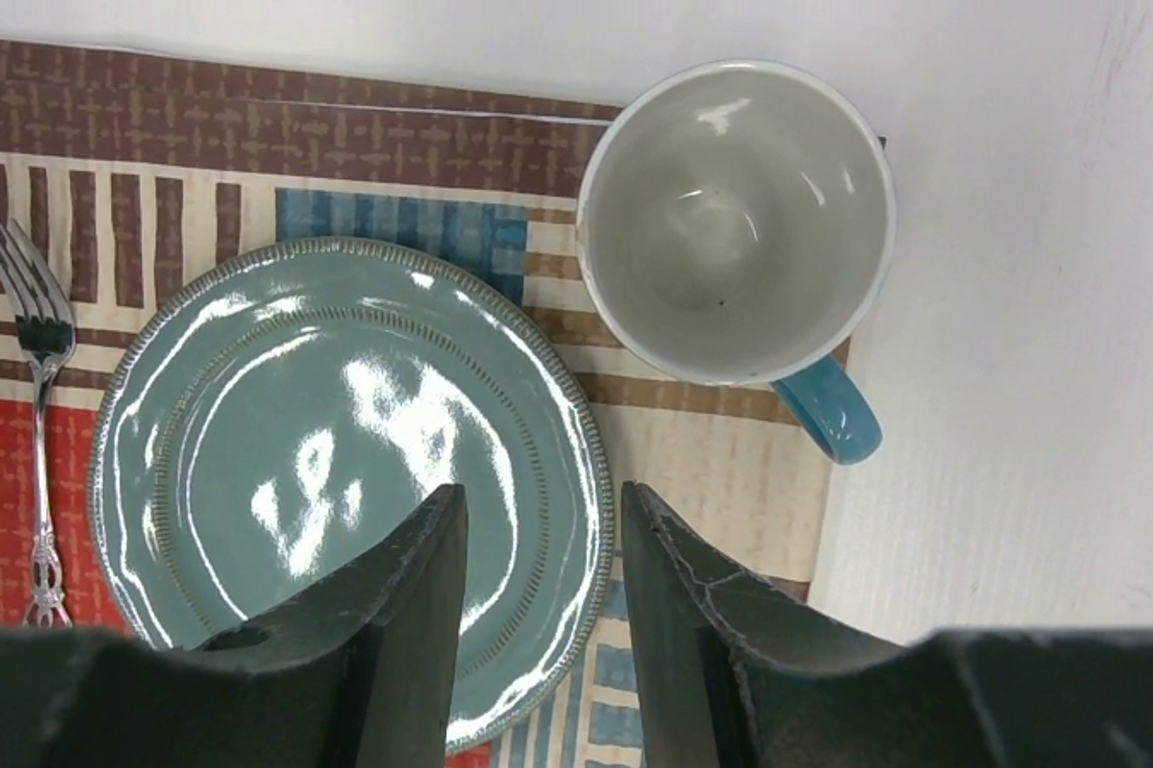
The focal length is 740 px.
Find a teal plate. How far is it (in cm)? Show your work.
Position in the image: (337, 380)
Edges: (110, 386), (609, 562)
Size in pixels = √((609 − 110)² + (562 − 386)²) = 529 px
Real size ≈ 21.5 cm
Depth = focal length × real size / size in pixels = 740 × 21.5 / 529 = 30.1 cm
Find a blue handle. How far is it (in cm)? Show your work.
Position in the image: (816, 392)
Edges: (807, 430), (858, 391)
Size in pixels = √((858 − 807)² + (430 − 391)²) = 64 px
Real size ≈ 1.8 cm
Depth = focal length × real size / size in pixels = 740 × 1.8 / 64 = 20.8 cm
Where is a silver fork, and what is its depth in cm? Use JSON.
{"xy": [31, 286], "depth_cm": 32.0}
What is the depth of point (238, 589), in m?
0.319
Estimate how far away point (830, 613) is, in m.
0.305
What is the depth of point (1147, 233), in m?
0.275
